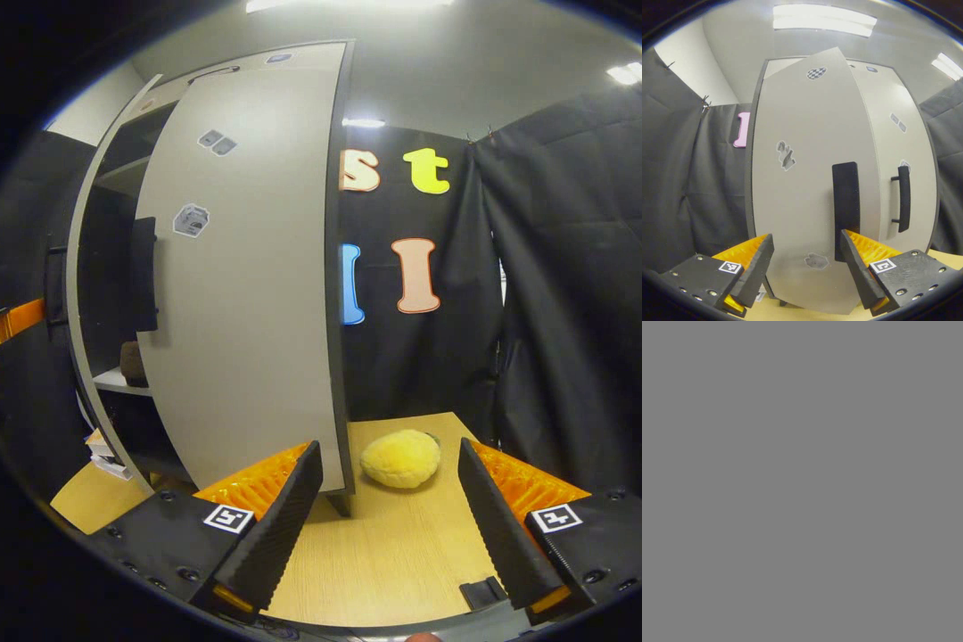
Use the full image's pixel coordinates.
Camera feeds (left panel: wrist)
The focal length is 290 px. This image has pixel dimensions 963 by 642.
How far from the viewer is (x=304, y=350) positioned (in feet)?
1.071

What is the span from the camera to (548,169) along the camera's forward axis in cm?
55.3

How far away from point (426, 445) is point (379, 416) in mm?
461

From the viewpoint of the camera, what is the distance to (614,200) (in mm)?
349

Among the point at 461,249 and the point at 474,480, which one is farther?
the point at 461,249

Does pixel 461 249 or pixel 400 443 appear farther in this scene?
pixel 461 249

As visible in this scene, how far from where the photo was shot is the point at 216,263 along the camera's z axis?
11.94 inches

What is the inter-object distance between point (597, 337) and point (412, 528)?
0.672m

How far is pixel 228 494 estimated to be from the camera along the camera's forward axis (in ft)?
0.300

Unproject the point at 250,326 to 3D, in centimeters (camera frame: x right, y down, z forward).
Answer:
(-8.2, 0.7, 31.9)

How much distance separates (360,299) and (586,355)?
0.743m

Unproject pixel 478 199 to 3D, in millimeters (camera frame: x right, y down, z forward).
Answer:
(598, -564, 917)

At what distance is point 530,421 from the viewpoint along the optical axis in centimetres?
68.4

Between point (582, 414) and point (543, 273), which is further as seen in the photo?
point (543, 273)

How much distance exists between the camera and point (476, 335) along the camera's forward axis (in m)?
0.922

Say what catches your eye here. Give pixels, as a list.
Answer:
- shelf [118,382]

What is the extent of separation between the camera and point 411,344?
0.963m

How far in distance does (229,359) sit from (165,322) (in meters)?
0.097
